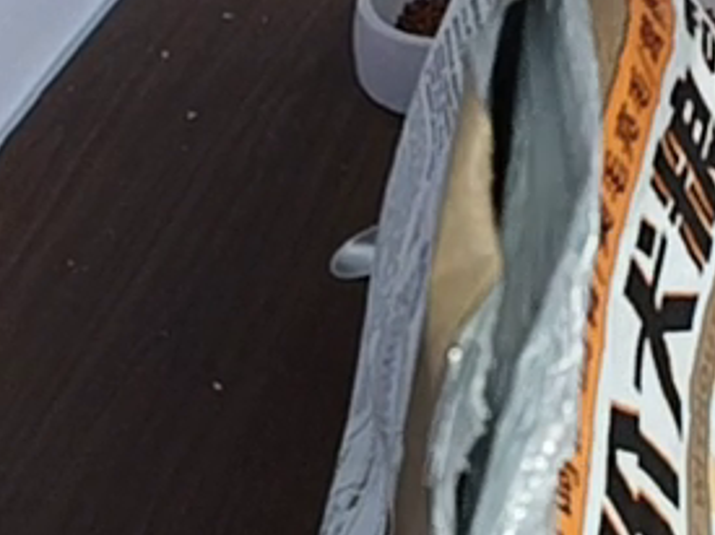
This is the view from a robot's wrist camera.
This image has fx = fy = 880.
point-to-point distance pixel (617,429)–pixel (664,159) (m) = 0.071
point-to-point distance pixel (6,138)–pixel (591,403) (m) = 0.612
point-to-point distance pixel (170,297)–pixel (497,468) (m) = 0.456
